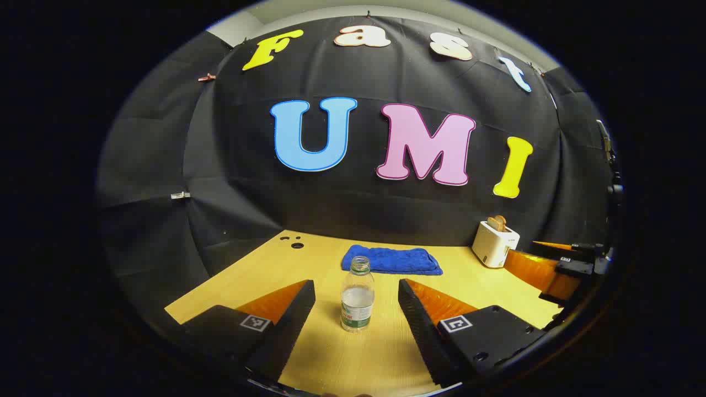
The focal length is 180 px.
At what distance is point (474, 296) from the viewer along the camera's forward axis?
0.387m

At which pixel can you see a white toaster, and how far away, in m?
[494, 242], 0.528 m

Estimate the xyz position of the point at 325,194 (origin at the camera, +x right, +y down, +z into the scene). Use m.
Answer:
(-0.106, -0.027, 0.663)

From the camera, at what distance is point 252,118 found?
1.839ft

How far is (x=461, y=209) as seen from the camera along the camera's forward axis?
0.648m

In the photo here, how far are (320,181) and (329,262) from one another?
0.335 meters

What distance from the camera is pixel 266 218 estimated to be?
0.715 metres

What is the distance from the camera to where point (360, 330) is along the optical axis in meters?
0.290

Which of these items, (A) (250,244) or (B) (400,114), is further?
(A) (250,244)

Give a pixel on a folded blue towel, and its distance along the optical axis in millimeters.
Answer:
(392, 260), 579 millimeters

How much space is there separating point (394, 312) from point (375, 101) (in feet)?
2.420

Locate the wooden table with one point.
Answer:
(353, 358)

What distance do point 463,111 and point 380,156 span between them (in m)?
0.406

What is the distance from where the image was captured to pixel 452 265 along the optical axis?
58.2 cm

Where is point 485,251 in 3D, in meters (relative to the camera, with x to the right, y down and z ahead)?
(0.565, 0.242, 0.571)

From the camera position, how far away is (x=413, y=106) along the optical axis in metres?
0.516

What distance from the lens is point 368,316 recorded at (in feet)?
0.922

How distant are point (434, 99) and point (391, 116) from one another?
19.6 cm

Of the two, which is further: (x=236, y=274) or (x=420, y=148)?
(x=420, y=148)
